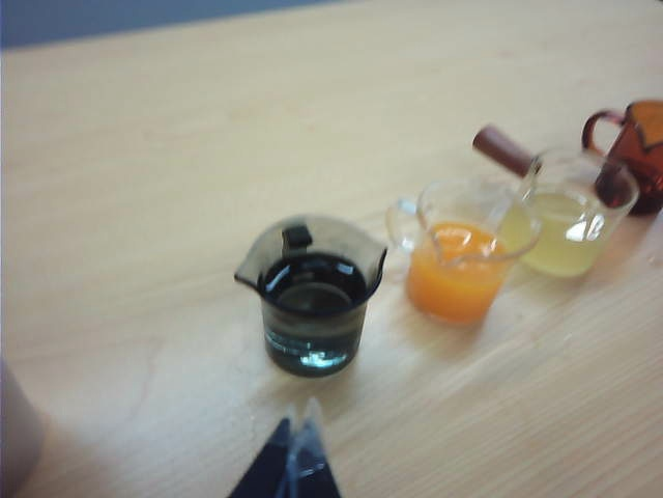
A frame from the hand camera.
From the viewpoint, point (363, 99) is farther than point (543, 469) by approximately 210 mm.
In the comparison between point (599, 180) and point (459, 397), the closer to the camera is point (459, 397).
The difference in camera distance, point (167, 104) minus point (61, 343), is 157 mm.
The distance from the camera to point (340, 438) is 211 mm.
